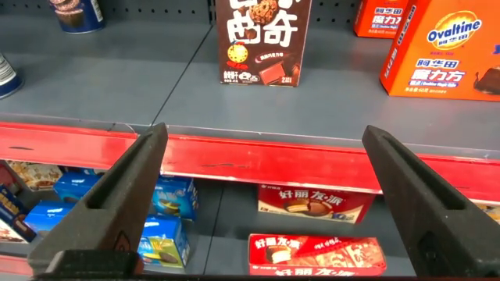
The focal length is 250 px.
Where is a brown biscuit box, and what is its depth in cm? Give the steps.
Position in the image: (261, 24)
Edges: (219, 43), (304, 43)
Size in pixels = 304 − 219 = 85 px
Real size ≈ 9.1 cm
Depth = focal length × real size ÷ size in pixels = 250 × 9.1 ÷ 85 = 26.8 cm
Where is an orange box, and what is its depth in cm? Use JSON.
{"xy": [441, 65], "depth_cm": 26.1}
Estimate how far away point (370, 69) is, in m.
0.338
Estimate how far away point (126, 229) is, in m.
0.079
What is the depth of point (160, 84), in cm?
30.5
